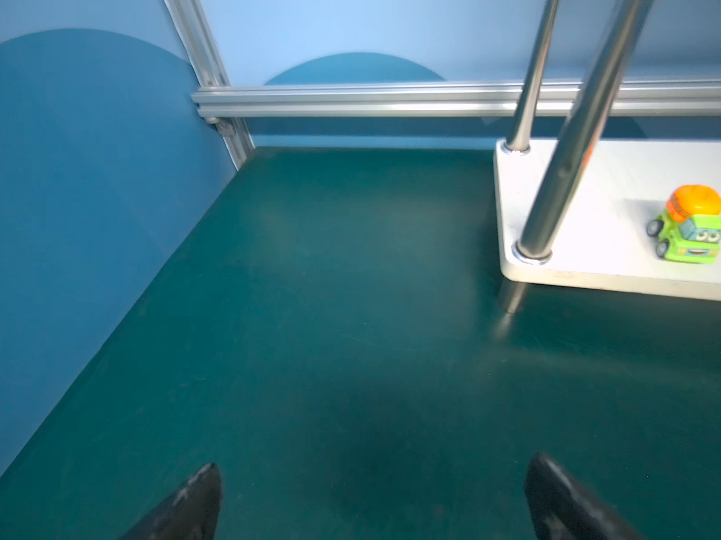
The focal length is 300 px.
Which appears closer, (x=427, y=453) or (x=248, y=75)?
(x=427, y=453)

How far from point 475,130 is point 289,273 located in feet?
1.13

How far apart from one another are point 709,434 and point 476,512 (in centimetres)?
18.2

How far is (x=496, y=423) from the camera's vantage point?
22.0 cm

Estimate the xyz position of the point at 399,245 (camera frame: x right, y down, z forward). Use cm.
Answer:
(4.7, -2.5, 35.7)

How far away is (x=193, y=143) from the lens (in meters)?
0.48

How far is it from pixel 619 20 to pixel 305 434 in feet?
0.94

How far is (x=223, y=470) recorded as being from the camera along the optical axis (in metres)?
0.22

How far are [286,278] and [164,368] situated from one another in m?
0.14

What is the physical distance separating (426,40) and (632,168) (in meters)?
0.29

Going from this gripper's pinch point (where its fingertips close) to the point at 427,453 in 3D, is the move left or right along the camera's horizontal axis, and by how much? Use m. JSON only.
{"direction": "right", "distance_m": 0.047}

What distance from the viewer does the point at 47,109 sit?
325mm

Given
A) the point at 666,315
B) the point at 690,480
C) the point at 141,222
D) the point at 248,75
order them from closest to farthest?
the point at 690,480 < the point at 666,315 < the point at 141,222 < the point at 248,75

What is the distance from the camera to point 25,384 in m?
0.28

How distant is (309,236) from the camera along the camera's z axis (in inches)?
15.06

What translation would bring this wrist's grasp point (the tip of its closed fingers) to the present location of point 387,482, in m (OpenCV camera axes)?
(0.017, 0.082, 0.114)

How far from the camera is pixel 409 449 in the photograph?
21.5 cm

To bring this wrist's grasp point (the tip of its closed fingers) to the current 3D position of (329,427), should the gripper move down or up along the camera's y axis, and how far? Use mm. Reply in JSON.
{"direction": "down", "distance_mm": 58}

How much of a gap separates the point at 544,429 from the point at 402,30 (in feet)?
1.51

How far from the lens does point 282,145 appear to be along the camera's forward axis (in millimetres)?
551

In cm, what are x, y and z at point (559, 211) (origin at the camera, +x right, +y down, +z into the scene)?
(13.7, -3.6, 20.7)

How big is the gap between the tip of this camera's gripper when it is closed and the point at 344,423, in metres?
0.15

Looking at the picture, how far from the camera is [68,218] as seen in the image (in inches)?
13.05

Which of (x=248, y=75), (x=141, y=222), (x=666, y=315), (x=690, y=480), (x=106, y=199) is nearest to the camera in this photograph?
(x=690, y=480)

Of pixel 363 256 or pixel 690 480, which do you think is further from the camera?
pixel 363 256

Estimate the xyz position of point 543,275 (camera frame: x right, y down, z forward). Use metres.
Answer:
(0.145, 0.005, 0.235)

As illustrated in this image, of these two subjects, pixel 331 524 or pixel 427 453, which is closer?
pixel 331 524
